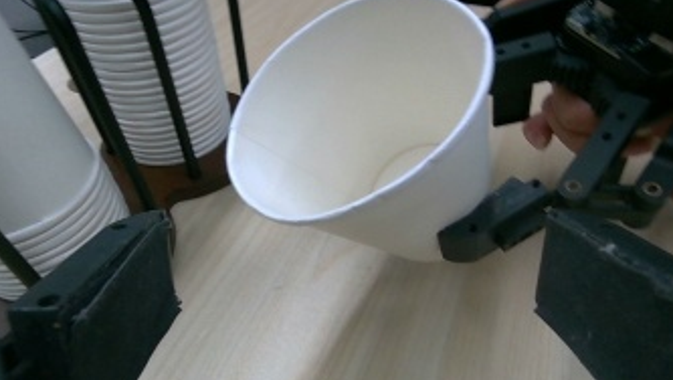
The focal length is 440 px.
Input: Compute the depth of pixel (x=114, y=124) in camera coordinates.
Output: Roughly 18.9 centimeters
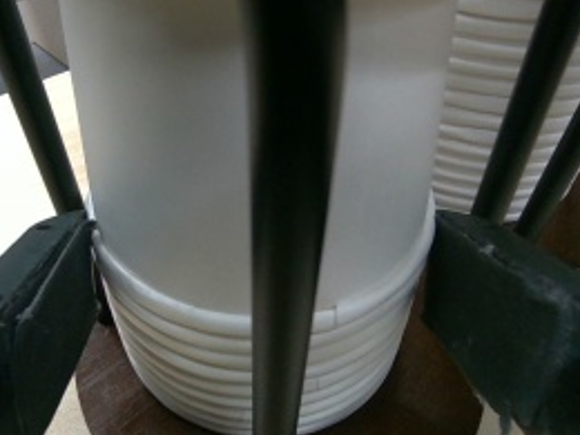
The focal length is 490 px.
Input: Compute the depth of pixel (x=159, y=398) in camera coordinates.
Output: Roughly 10.9 centimeters
